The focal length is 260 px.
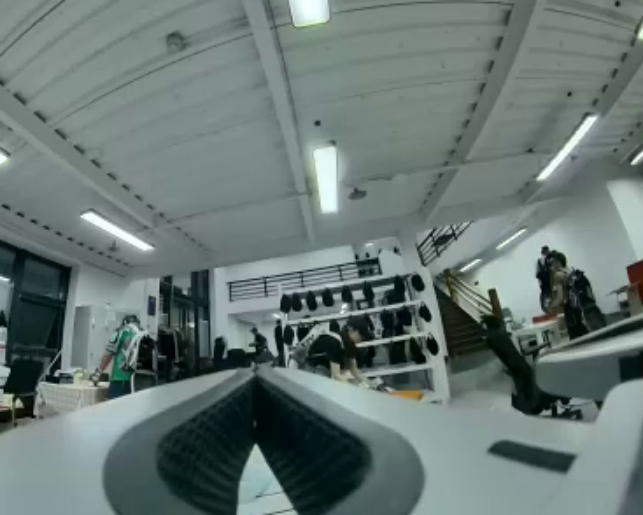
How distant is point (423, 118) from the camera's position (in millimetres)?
2381

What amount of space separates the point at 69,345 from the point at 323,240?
4.486 meters

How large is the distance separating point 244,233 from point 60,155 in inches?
109.43

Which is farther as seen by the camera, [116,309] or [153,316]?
[153,316]

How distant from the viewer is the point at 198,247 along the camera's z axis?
4.069 metres

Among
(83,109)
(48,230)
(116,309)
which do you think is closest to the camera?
(83,109)

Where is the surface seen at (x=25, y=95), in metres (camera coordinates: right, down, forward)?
(-2.071, -1.210, 0.933)

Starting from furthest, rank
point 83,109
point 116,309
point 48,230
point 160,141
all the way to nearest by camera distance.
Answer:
point 116,309
point 48,230
point 160,141
point 83,109

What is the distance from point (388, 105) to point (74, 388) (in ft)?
12.775

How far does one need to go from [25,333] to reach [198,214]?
10.413 feet

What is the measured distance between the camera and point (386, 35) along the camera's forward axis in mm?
1517

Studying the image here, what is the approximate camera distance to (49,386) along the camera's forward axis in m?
1.591

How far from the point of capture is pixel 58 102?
113.7cm

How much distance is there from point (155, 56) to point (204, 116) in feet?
2.041

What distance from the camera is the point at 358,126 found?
7.679ft

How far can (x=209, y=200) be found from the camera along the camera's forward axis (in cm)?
290.6

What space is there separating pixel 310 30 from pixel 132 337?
9.776 feet

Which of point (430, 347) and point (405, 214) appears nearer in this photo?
point (430, 347)

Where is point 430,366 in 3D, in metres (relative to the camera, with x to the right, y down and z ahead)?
(1.494, 1.451, 3.482)

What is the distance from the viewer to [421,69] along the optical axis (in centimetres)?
183.6

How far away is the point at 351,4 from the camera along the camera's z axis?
1.263 m

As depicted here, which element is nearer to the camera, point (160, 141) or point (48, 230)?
point (160, 141)

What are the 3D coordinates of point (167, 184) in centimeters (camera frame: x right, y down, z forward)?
(-163.2, -79.3, 244.0)
